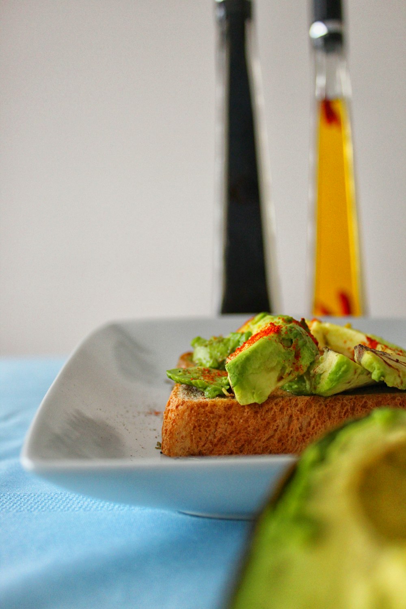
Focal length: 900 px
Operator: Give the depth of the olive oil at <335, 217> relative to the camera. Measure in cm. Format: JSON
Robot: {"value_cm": 59.6}
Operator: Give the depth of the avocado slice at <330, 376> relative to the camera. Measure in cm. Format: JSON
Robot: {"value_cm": 35.2}
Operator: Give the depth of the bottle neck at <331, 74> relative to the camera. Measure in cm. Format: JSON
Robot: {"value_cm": 59.9}
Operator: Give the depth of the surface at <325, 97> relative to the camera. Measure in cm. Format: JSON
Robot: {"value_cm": 60.1}
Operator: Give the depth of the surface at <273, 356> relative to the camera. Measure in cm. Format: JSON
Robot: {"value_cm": 34.6}
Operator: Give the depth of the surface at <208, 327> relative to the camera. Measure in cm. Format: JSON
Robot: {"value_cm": 52.1}
